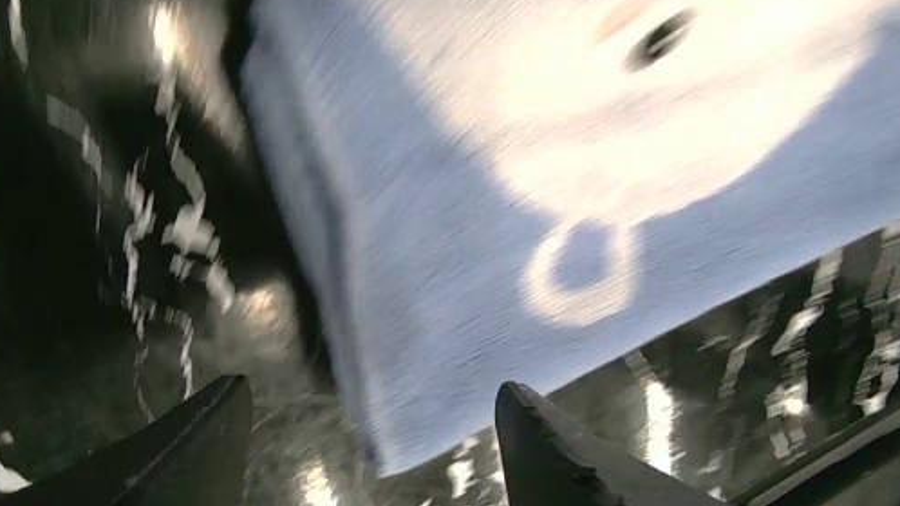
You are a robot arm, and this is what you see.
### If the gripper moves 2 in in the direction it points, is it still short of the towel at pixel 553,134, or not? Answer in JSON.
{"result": true}

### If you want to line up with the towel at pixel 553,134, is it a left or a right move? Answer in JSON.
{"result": "right"}

